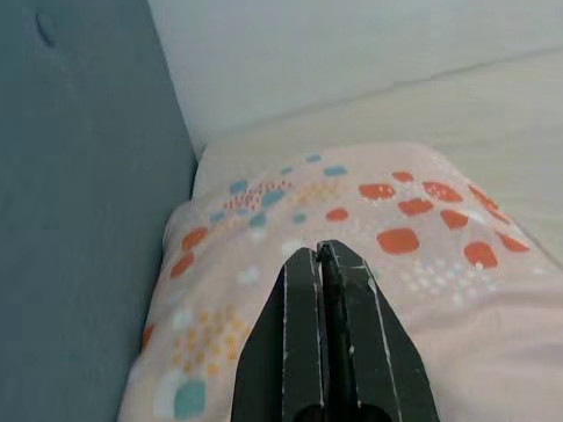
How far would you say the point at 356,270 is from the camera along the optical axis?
0.088 meters

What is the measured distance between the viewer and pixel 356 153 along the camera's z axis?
0.522 metres

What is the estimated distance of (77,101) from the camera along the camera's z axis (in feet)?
1.148

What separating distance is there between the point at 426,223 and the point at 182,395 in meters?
0.214

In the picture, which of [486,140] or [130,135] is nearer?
[130,135]

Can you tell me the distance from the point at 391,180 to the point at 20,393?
33.4 cm

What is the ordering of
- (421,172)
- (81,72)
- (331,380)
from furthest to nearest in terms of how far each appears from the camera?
(421,172) > (81,72) > (331,380)

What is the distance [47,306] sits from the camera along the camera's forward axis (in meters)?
0.258

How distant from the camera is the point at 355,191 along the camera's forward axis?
0.428 m

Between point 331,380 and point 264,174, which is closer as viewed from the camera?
point 331,380

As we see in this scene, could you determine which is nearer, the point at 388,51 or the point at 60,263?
the point at 60,263

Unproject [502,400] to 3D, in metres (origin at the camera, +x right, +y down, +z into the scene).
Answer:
(0.113, 0.097, 0.242)

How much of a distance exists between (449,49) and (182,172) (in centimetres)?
53.6

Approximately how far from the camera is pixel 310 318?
7.7cm

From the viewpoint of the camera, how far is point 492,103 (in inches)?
30.74

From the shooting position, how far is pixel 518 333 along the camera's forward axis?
0.908 ft

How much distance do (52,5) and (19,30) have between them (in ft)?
0.224

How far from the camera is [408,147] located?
0.544m

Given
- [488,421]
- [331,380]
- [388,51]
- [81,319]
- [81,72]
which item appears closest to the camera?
[331,380]

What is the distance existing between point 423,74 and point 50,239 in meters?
0.779

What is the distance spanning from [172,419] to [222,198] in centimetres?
26.6

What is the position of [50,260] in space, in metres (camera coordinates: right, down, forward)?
(-0.131, 0.028, 0.271)

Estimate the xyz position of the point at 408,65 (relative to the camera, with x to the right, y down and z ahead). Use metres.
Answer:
(0.233, -0.268, 0.873)
